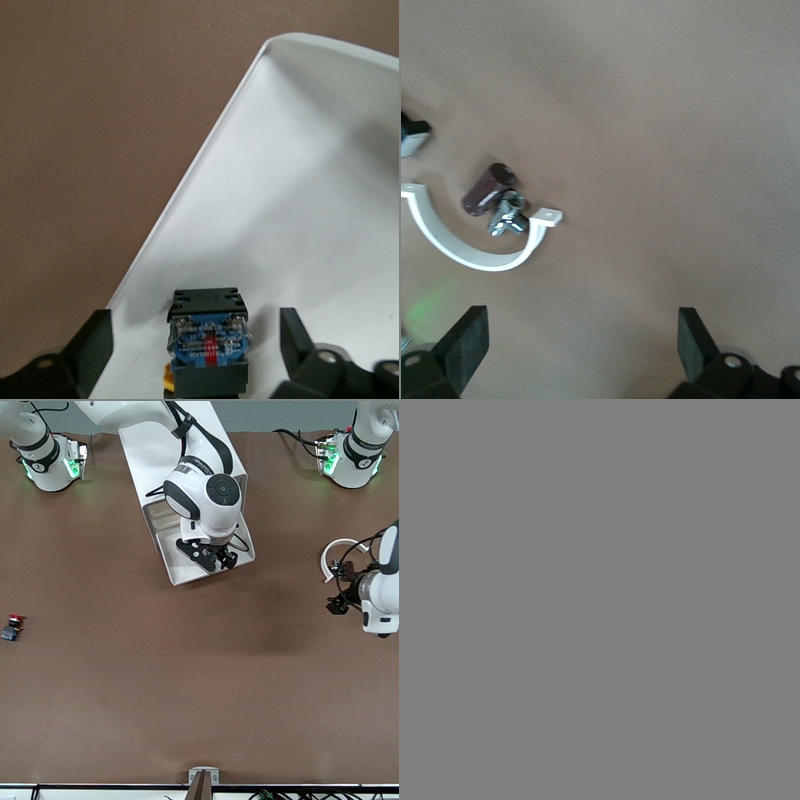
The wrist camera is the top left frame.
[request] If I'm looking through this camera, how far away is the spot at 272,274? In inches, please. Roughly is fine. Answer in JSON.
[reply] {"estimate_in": 7}
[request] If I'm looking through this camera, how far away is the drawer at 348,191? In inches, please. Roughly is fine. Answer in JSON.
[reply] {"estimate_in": 7}
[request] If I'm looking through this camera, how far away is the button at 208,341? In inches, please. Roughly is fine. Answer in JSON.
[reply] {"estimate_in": 6}
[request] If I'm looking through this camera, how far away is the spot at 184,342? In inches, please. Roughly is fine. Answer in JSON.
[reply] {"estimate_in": 6}
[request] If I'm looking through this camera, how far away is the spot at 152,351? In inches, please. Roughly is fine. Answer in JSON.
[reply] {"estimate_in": 7}
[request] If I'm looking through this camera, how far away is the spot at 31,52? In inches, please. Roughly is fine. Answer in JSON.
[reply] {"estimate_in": 9}
